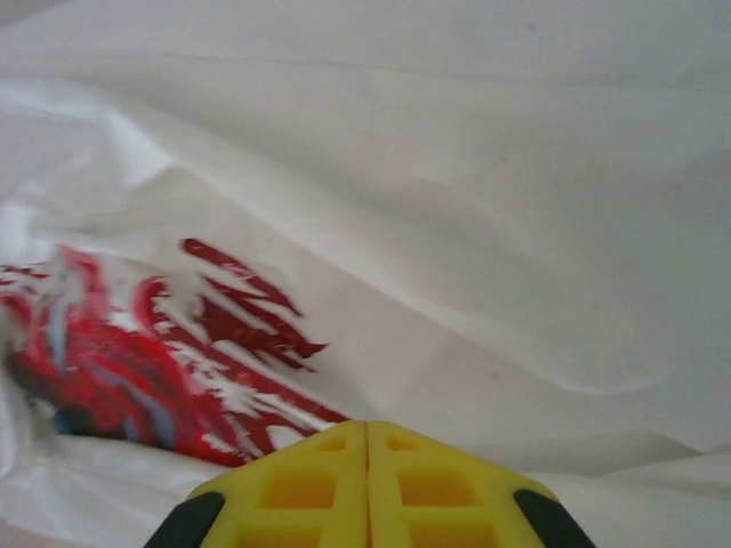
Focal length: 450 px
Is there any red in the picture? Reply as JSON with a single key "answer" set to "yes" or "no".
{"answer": "yes"}

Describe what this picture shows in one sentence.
A yellow gripper with closed fingers is seen above a wrinkled white cloth that has a red printed design on its left side.

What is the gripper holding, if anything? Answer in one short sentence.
The gripper doesn't appear to be holding anything.

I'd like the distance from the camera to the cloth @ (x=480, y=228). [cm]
approximately 13.1 centimetres

